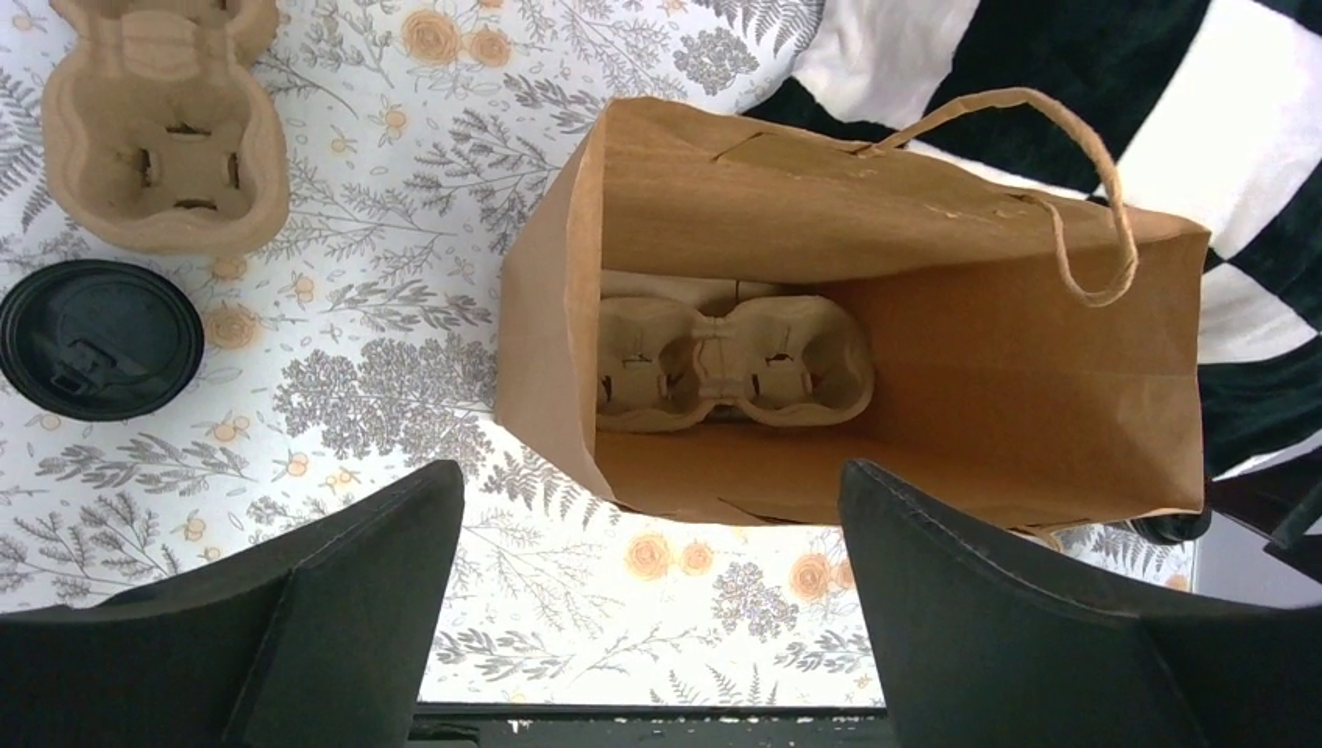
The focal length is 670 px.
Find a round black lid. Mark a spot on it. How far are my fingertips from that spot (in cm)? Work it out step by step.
Where the fingertips would meet: at (654, 465), depth: about 14.9 cm
Round black lid: at (98, 320), depth: about 38.4 cm
Forward = object depth - fingertip depth = 38.4 - 14.9 = 23.5 cm
Right of the fingertips: about -32.6 cm
Down from the fingertips: about -5.4 cm
Distance = sqrt(forward^2 + right^2 + down^2) = sqrt(23.5^2 + (-32.6)^2 + (-5.4)^2) = 40.5 cm
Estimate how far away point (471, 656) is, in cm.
47.3
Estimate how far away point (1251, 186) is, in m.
0.50
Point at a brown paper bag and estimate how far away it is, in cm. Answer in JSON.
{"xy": [1031, 416], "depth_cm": 34.9}
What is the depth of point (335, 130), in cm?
45.0
